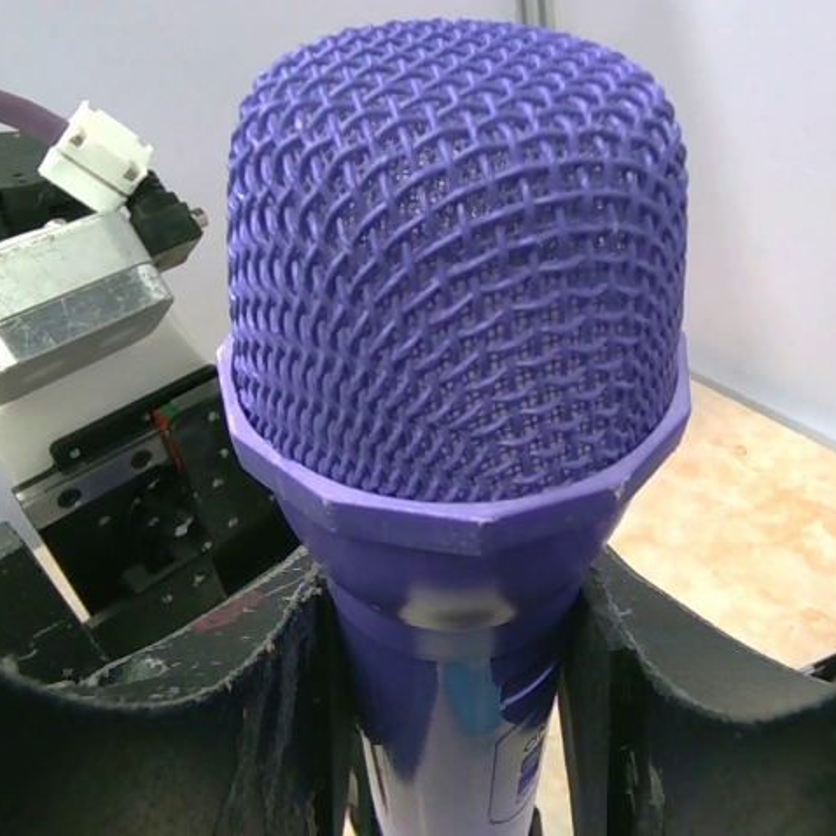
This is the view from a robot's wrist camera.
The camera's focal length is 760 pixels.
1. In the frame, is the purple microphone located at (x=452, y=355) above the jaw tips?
Yes.
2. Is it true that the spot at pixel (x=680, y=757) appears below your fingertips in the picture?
Yes.
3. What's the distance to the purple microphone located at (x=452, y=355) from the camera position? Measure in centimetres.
6.8 centimetres.
